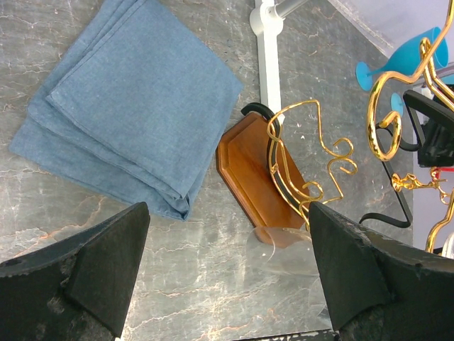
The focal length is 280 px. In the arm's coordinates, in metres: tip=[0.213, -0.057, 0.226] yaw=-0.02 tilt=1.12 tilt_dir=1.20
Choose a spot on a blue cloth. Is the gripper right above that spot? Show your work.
Blue cloth: pixel (126, 120)
Going straight down, the gripper lands at: (121, 206)
Offset right in the image ≈ -0.004 m
Offset up in the image ≈ 0.099 m
Image right, in the arm's axes = (cos(yaw), sin(yaw)) = (cos(-0.02), sin(-0.02)) = (1.000, -0.020)
Image up, in the arm's axes = (-sin(yaw), cos(yaw)) = (0.020, 1.000)
Move = offset right × image right + offset up × image up = -0.004 × (1.000, -0.020) + 0.099 × (0.020, 1.000) = (-0.002, 0.099) m
Target = tip + move = (0.213, -0.057) + (-0.002, 0.099) = (0.211, 0.042) m
Length of the move = √((-0.002)² + 0.099²) = 0.099 m
Lined up (within 0.02 m)? 0.099 ≥ 0.02, so no
